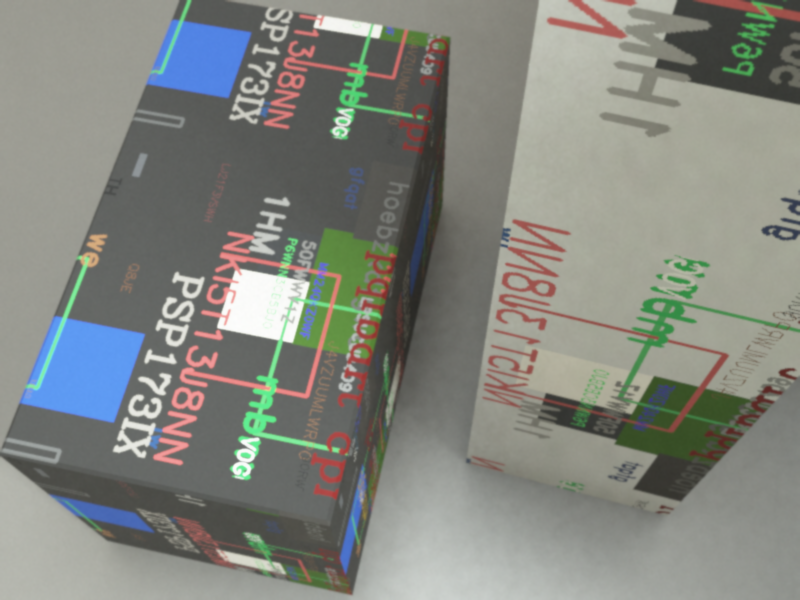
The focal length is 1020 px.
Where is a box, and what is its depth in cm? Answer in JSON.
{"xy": [247, 295], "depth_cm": 20.7}
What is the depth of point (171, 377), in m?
0.199
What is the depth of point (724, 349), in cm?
17.2
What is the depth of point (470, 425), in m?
0.275
